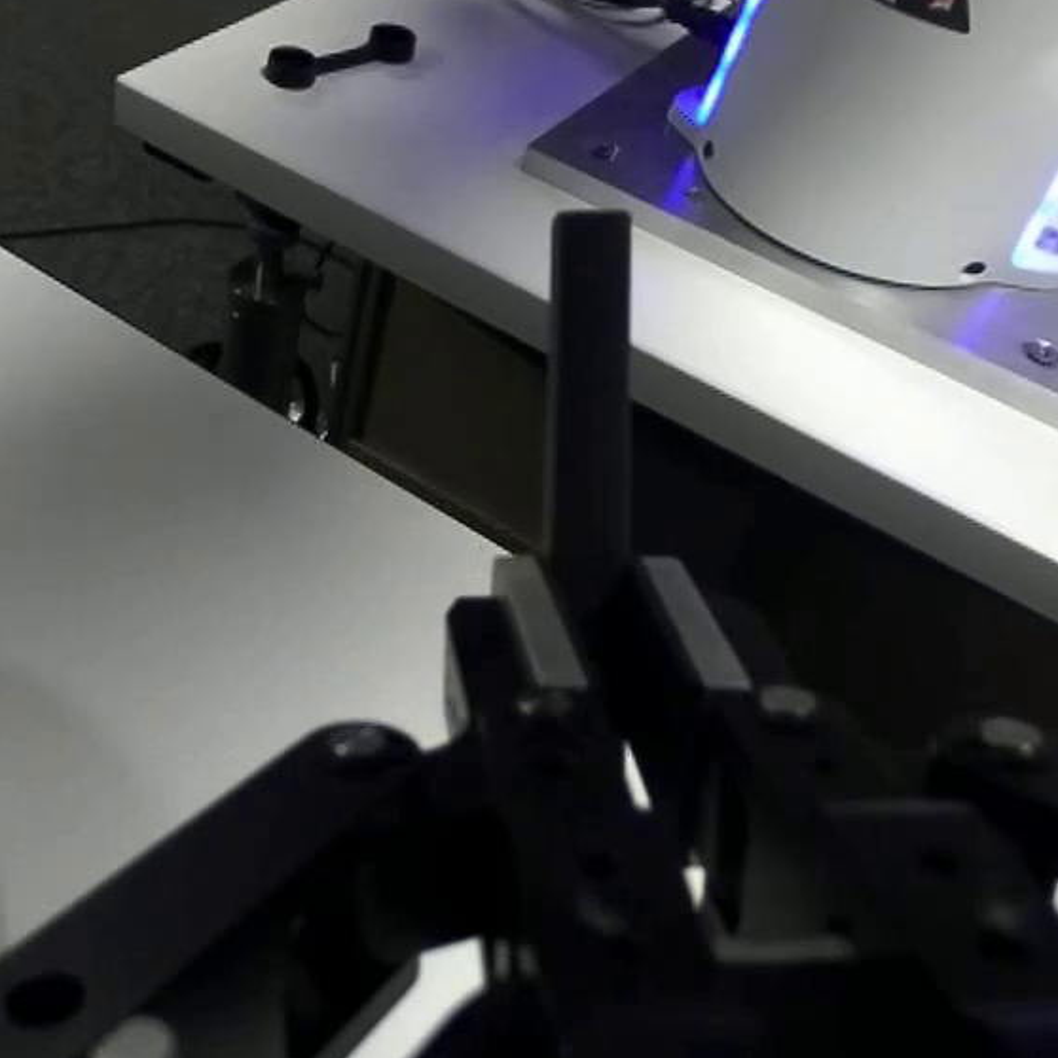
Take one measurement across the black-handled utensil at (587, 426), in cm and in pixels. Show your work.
Real span ≈ 5.4 cm
Edge pixels: (587, 209), (587, 628)
Apparent span = 628 - 209 = 419 px
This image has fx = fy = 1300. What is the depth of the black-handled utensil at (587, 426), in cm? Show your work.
Distance = focal length · real span / apparent span = 1300 · 5.4 / 419 = 16.8 cm
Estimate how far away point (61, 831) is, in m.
0.344
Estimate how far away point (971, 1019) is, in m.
0.078
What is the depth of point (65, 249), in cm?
183.0
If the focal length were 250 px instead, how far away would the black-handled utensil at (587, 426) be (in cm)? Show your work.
Distance = focal length · real span / apparent span = 250 · 5.4 / 419 = 3.2 cm
